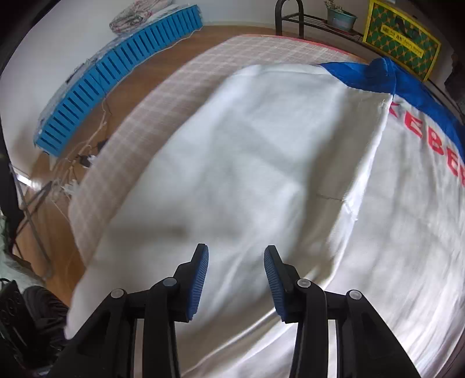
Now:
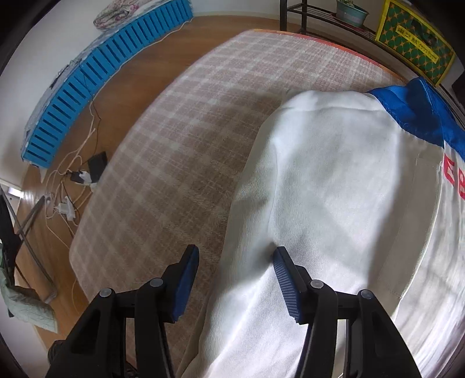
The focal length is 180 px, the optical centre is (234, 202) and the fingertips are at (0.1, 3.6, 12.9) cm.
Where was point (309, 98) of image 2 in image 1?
[254, 68]
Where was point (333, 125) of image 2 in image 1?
[267, 81]
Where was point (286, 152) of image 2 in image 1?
[227, 98]
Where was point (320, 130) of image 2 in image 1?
[257, 85]
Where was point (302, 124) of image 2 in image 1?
[245, 83]
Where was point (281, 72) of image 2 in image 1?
[251, 61]
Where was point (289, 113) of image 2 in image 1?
[234, 77]
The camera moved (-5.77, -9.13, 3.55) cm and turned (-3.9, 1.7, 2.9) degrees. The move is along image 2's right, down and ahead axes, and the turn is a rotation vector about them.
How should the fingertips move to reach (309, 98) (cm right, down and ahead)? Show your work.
Same point in image 1: (254, 68)
Lens distortion: too large to triangulate
Depth by eye ≈ 14.5 cm
Right of the camera ≈ 7.4 cm
Down from the camera ≈ -10.3 cm
From the fingertips = (right, down, depth) - fingertips = (7.4, -10.3, 14.5) - (0.1, 3.6, 12.9) = (7.3, -13.9, 1.6) cm
Would closing now pinch that exact spot? no
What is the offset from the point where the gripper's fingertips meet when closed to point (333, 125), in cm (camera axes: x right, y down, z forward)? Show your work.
Same point in image 1: (267, 81)
Lens distortion: too large to triangulate
Depth by eye ≈ 13.9 cm
Right of the camera ≈ 9.4 cm
Down from the camera ≈ -7.3 cm
From the fingertips = (right, down, depth) - fingertips = (9.4, -7.3, 13.9) - (0.1, 3.6, 12.9) = (9.3, -10.9, 1.0) cm
Would closing now pinch that exact spot? no
